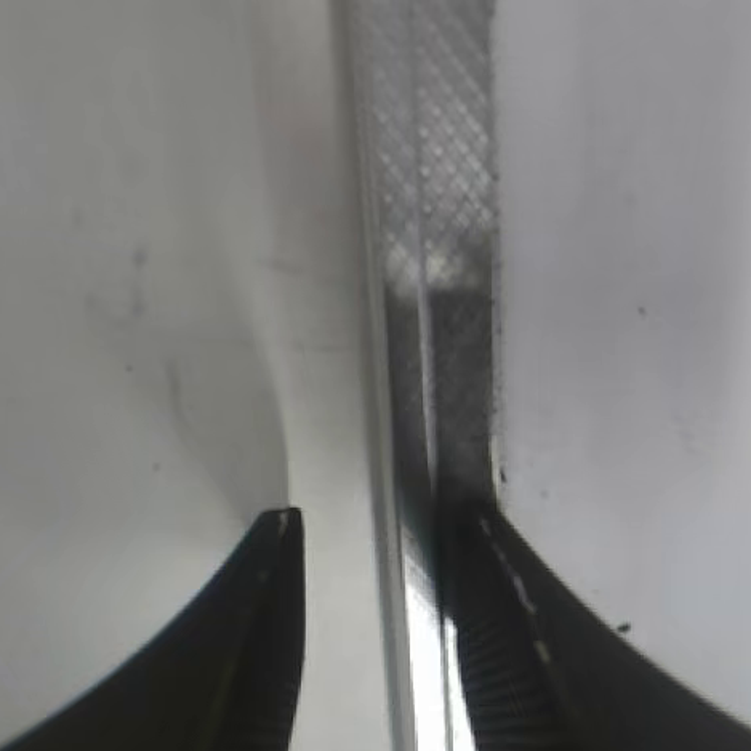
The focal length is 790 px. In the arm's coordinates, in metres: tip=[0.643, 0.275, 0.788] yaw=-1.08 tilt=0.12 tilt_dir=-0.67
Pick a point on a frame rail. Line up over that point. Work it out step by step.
Frame rail: at (434, 240)
Going straight down, the gripper lands at: (362, 546)
Error right in the image ≈ 0.009 m
Error up in the image ≈ 0.052 m
Image right, in the arm's axes = (cos(yaw), sin(yaw)) = (cos(-1.08), sin(-1.08)) = (0.471, -0.882)
Image up, in the arm's axes = (-sin(yaw), cos(yaw)) = (0.882, 0.471)
Move = error right · image right + error up · image up = 0.009 · (0.471, -0.882) + 0.052 · (0.882, 0.471) = (0.050, 0.017) m
Target = tip + move = (0.643, 0.275) + (0.050, 0.017) = (0.693, 0.292) m
Length of the move = √(0.050² + 0.017²) = 0.053 m
Lined up before moving (within 0.02 m)? 0.053 ≥ 0.02, so no
